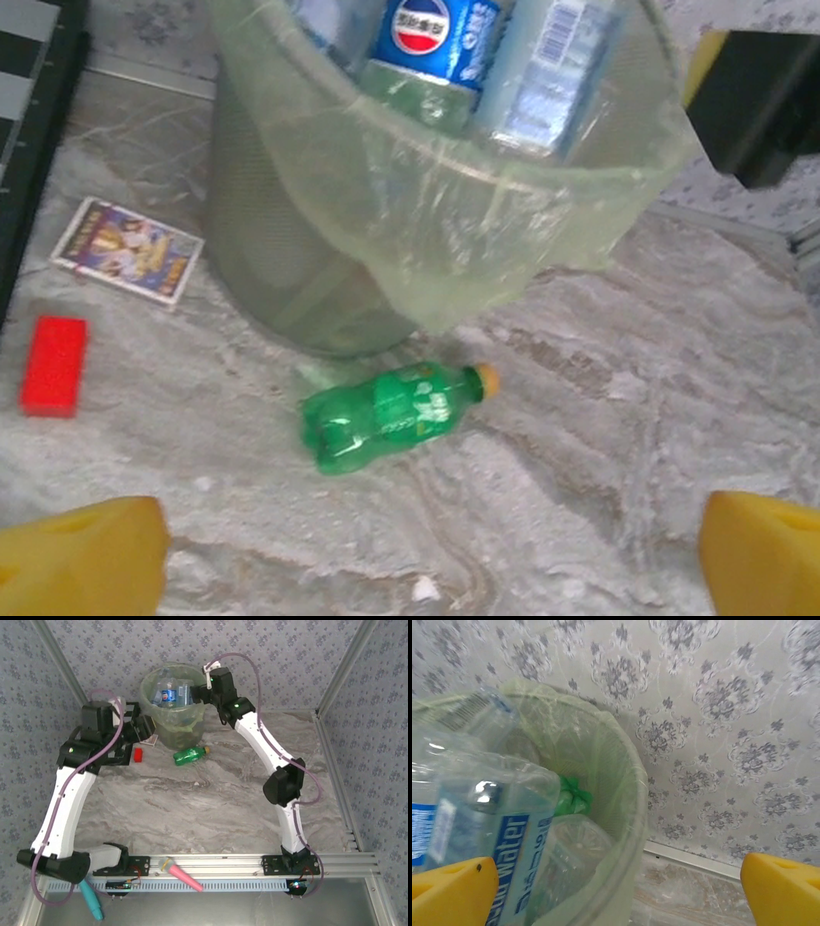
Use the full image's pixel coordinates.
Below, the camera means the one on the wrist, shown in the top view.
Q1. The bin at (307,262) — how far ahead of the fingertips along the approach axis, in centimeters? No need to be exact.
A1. Approximately 26 centimeters.

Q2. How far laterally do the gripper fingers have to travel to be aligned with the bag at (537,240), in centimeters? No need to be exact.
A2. Around 5 centimeters right.

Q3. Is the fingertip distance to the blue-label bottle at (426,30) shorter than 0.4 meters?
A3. Yes.

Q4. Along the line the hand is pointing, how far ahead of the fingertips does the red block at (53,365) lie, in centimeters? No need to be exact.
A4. 25 centimeters along the approach axis.

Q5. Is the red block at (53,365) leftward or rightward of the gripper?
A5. left

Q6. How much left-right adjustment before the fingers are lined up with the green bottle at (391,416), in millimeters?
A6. It's 26 millimeters left.

